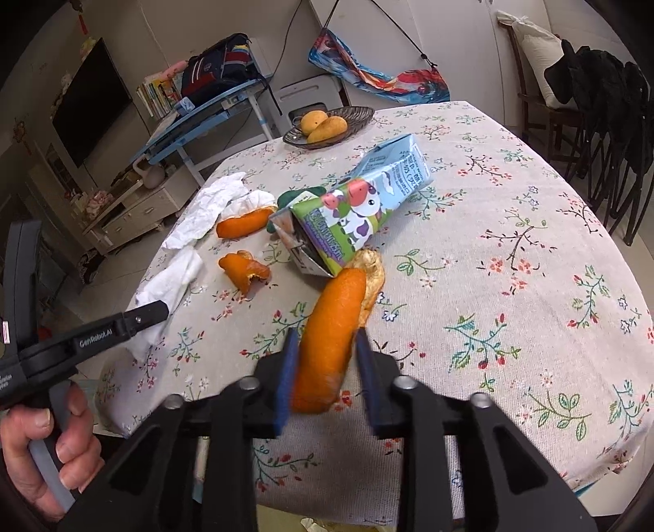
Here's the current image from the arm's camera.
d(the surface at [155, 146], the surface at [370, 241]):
1.375 m
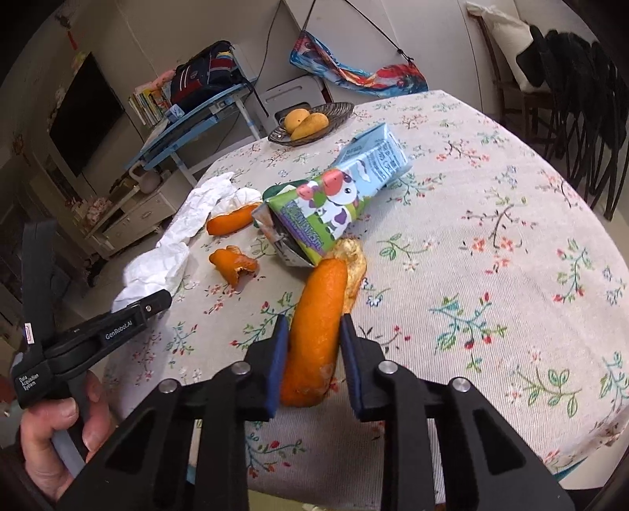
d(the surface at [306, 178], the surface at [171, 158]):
1.612 m
